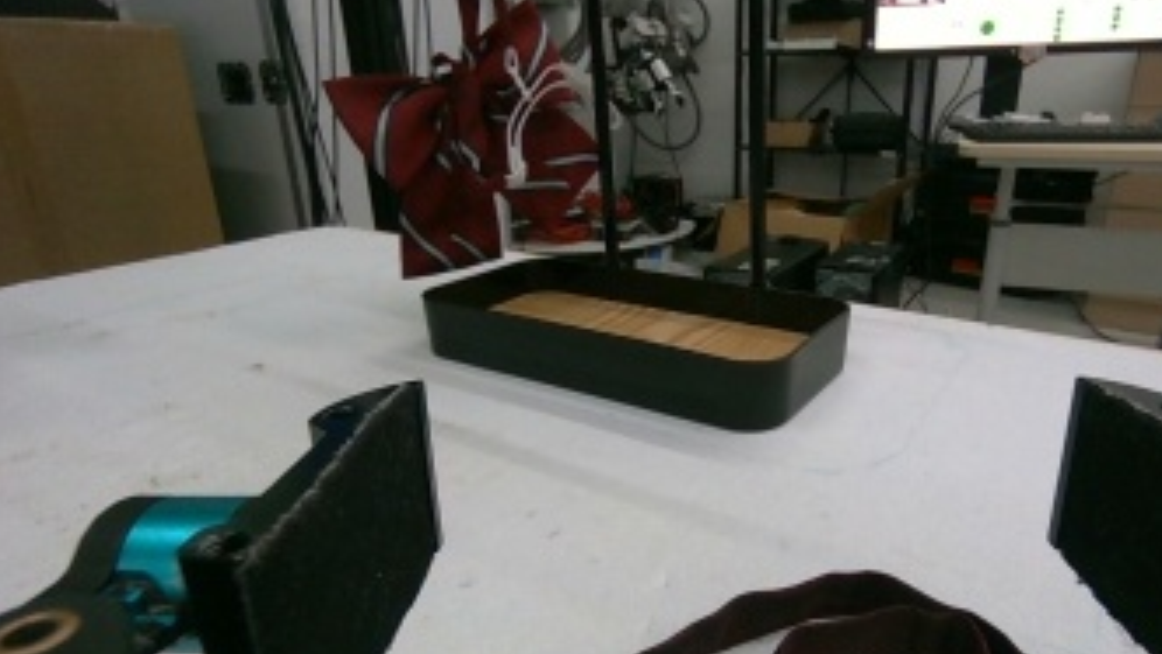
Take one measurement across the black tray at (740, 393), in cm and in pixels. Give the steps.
Physical size ≈ 19.6 cm
Edge pixels: (429, 313), (838, 371)
Size in pixels = √((838 - 429)² + (371 - 313)²) = 413 px
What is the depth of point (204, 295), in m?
0.499
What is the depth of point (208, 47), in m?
2.076
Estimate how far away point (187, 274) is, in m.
0.554
